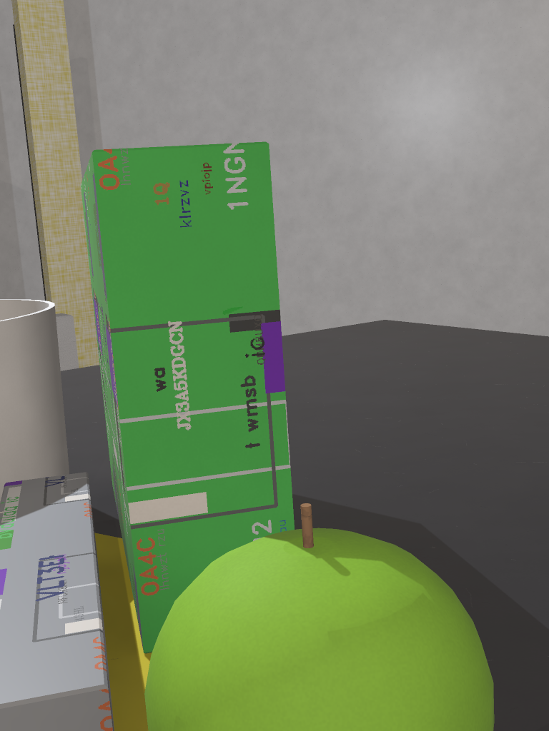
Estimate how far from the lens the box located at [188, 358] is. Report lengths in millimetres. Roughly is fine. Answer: 291
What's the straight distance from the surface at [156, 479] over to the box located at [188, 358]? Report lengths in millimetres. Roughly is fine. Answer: 45
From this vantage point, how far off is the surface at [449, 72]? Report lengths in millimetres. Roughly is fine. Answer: 2657
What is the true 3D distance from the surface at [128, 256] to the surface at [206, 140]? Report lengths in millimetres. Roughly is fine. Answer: 2772
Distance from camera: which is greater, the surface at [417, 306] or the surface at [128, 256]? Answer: surface at [417, 306]
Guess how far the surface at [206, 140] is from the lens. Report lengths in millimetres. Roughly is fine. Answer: 2940
